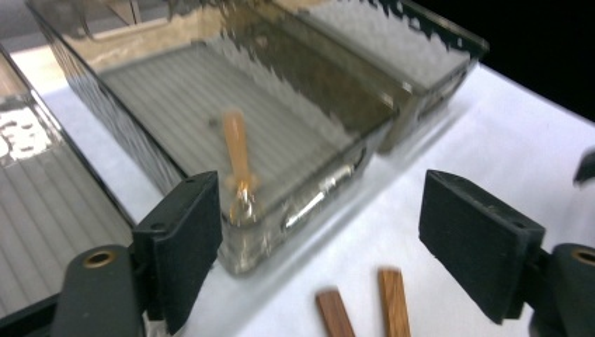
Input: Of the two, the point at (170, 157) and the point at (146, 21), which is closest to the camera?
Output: The point at (170, 157)
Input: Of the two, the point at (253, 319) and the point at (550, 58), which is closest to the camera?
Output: The point at (253, 319)
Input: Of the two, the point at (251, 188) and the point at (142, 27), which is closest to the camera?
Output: The point at (251, 188)
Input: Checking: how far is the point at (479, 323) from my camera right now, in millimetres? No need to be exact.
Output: 213 millimeters
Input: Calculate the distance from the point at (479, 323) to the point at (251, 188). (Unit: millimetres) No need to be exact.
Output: 192 millimeters
